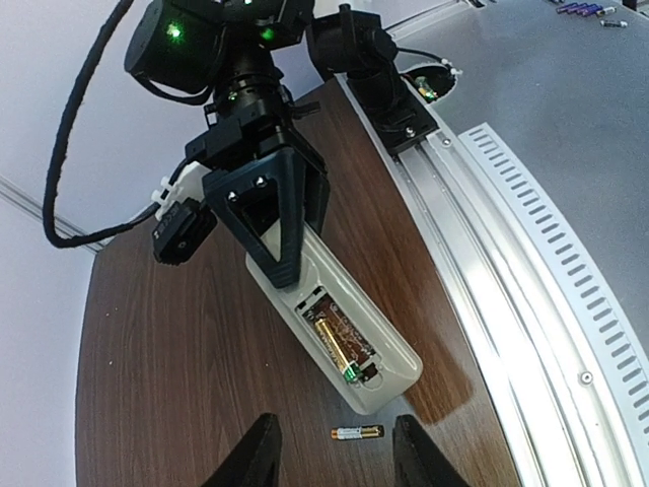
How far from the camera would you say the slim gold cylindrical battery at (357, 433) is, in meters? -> From where the picture was taken, the slim gold cylindrical battery at (357, 433) is about 0.256 meters away.
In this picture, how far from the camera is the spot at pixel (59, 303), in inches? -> From where the picture was taken, the spot at pixel (59, 303) is about 23.9 inches away.
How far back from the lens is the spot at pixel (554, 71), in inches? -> The camera is separated from the spot at pixel (554, 71) by 12.8 inches.
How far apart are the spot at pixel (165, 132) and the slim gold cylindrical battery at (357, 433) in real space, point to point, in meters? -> Between the spot at pixel (165, 132) and the slim gold cylindrical battery at (357, 433), the distance is 0.637 meters.
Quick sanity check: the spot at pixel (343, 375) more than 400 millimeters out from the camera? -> No
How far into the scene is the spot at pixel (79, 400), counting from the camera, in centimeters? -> The spot at pixel (79, 400) lies at roughly 50.2 centimeters from the camera.
